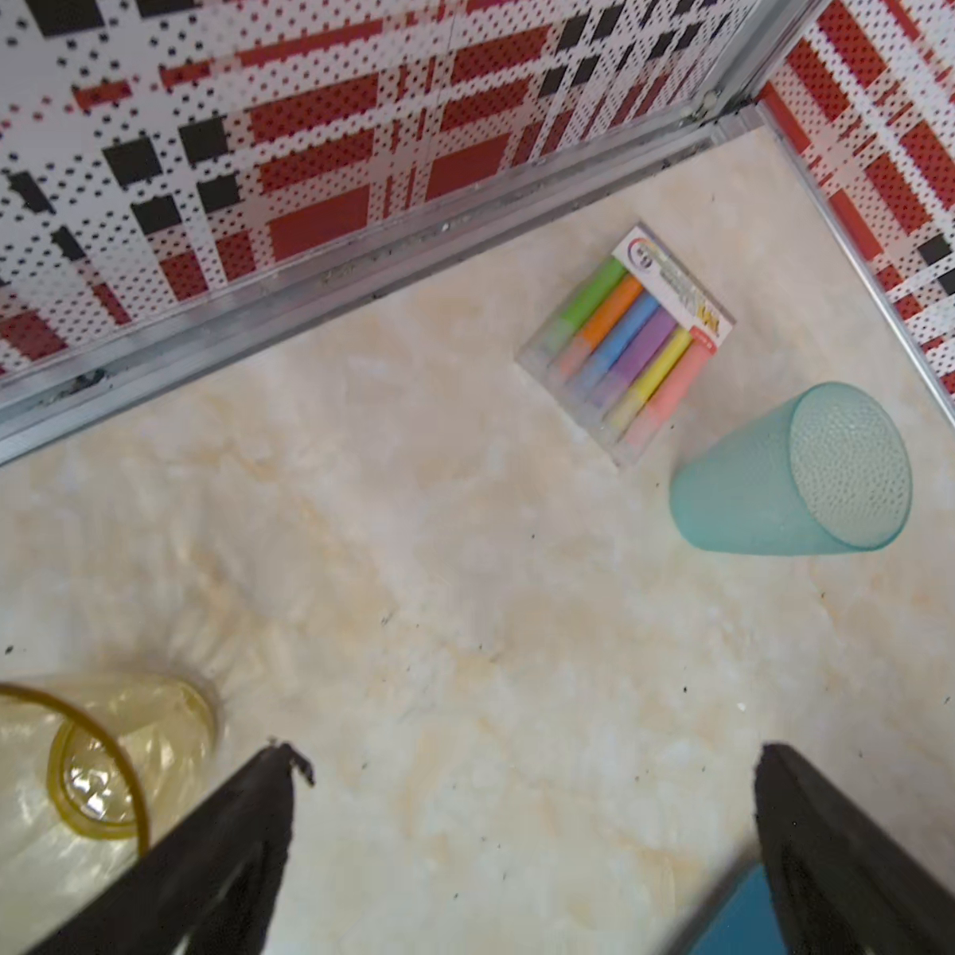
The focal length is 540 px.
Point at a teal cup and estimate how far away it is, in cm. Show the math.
Pixel: (803, 482)
Edge pixels: (784, 403), (795, 554)
Size in the image = √((795 − 784)² + (554 − 403)²) = 151 px
Actual size ≈ 7.1 cm
Depth = focal length × actual size / size in the image = 540 × 7.1 / 151 = 25.4 cm
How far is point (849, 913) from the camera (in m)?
0.069
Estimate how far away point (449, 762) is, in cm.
28.3
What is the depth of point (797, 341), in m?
0.430
